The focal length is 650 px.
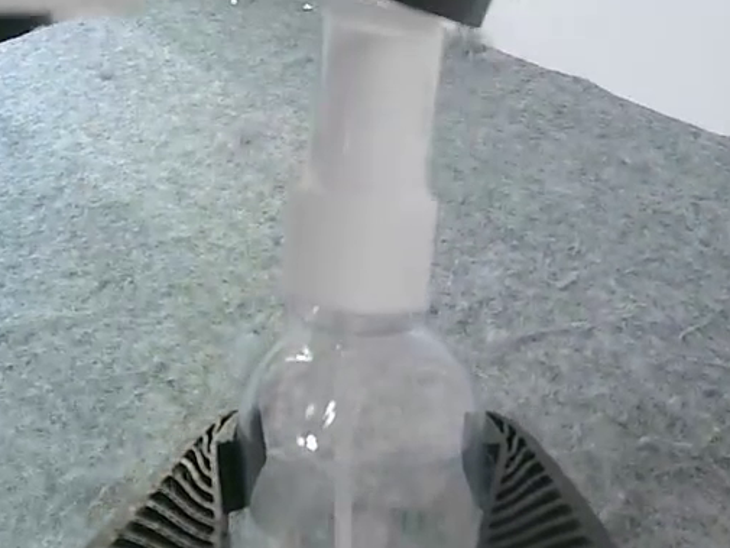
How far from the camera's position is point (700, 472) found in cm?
24.8

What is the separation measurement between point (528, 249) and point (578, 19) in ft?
0.647

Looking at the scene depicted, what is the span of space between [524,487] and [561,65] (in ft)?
1.348

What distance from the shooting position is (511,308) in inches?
12.08

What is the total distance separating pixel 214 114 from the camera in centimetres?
42.2

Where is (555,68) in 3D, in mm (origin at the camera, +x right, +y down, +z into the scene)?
(132, -142, 458)

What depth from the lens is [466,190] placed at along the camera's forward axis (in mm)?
365

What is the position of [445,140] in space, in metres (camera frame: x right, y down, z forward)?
(0.049, -0.080, 0.398)

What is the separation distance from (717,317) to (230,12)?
411mm

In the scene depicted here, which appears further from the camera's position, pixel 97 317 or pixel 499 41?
pixel 499 41

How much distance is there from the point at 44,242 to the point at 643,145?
33.6 cm

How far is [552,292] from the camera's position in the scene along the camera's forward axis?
312 mm

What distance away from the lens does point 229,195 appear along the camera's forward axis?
1.202ft

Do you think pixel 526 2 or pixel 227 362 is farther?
pixel 526 2

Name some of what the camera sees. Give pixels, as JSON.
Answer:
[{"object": "clear bottle", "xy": [349, 408]}]

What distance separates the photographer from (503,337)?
0.296 m

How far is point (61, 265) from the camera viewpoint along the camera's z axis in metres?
0.334
